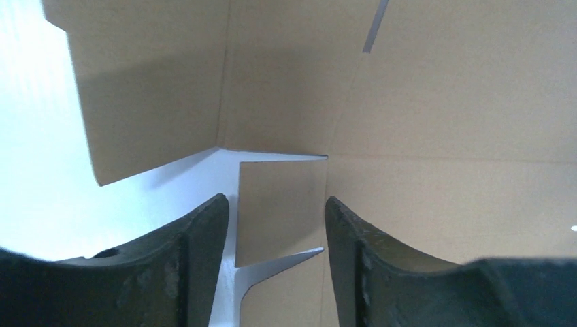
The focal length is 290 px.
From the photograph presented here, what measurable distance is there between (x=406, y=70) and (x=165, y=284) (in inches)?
6.05

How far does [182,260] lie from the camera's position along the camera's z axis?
87 millimetres

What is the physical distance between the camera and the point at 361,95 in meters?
0.157

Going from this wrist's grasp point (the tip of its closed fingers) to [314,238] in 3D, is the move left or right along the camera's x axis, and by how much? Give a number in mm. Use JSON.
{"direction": "right", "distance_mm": 22}

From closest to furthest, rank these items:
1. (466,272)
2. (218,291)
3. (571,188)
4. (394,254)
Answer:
1. (466,272)
2. (394,254)
3. (218,291)
4. (571,188)

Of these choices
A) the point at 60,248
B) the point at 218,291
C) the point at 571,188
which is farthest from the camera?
the point at 571,188

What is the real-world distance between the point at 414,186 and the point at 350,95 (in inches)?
3.18

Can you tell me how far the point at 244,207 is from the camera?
152 millimetres

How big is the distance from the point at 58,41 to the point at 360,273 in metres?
0.156

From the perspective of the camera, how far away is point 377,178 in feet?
0.585

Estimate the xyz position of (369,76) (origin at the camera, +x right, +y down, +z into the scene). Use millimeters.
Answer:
(43, -47, 155)

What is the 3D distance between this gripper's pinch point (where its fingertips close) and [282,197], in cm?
1.0

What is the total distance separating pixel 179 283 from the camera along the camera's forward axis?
0.277ft

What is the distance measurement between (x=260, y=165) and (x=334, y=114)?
47 mm

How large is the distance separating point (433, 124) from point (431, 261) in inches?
5.29

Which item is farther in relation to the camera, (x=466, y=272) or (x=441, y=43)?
(x=441, y=43)

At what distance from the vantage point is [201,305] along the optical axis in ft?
0.352

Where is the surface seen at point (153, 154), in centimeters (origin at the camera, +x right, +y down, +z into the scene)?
(-5.8, -0.5, 12.7)

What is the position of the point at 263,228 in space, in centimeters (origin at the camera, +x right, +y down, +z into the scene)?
(-1.3, 3.4, 15.9)

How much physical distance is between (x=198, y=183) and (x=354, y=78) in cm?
9.8

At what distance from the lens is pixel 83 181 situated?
0.139 m

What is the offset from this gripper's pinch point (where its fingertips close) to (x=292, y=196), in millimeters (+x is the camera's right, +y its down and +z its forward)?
(9, 0, 12)

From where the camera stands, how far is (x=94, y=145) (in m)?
0.117

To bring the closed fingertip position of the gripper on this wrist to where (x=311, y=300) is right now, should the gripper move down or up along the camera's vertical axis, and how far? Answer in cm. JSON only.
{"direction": "down", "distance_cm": 6.7}

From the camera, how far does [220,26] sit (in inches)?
4.68

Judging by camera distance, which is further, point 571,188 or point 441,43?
point 571,188

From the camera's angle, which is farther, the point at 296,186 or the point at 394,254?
the point at 296,186
